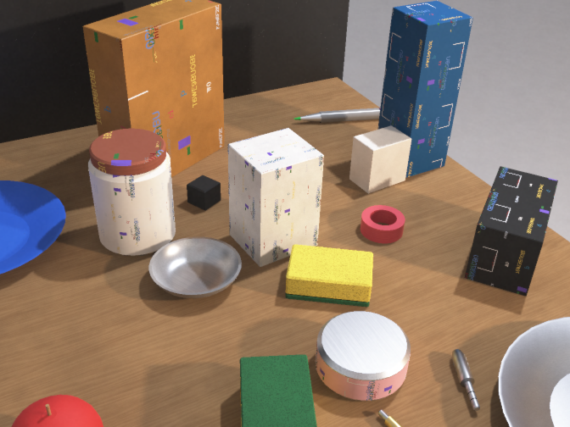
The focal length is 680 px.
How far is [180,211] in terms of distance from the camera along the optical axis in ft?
2.72

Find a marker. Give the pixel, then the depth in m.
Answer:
(342, 115), 1.022 m

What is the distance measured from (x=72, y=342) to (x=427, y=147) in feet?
1.66

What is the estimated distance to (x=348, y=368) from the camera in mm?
584

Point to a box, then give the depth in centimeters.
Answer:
(379, 158), 84.9 centimeters

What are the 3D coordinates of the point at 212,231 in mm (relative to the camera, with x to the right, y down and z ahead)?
(-84, 21, 796)

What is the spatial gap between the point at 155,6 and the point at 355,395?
1.695ft

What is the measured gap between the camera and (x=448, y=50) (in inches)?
32.34

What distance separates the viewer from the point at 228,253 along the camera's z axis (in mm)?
738

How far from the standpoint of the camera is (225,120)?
102.3cm

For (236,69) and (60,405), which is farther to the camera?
(236,69)

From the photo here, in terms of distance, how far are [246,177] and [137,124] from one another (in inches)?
6.86

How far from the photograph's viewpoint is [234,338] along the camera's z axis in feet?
2.16

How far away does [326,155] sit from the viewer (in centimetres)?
94.9

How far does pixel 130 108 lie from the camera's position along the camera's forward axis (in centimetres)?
78.2

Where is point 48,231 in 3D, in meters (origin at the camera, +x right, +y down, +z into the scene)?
(-0.259, 0.020, 0.763)

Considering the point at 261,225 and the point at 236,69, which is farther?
the point at 236,69

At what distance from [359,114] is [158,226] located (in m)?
0.41
